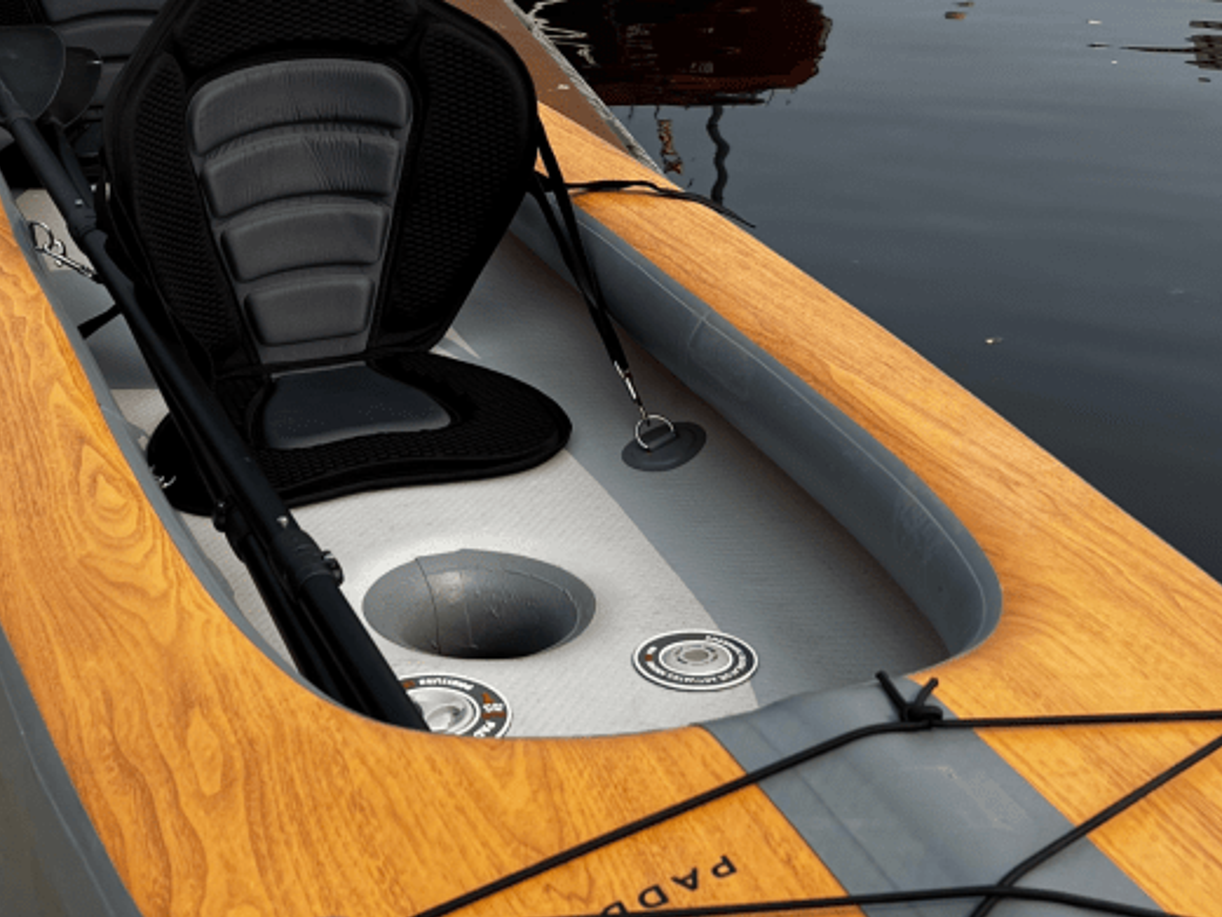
From the lens, the padded seat cushion at (388, 456) is about 1.62 metres away.
From the lens, the seat strap at (587, 277) is about 1.72 metres away.
From the lens, the surface at (850, 444) is about 1.45 metres away.
From the lens, the surface at (317, 273) is about 1.67 metres away.
From the lens, the surface at (798, 601) is about 1.51 metres away.
From the lens, the surface at (817, 545) is about 1.55 metres away.
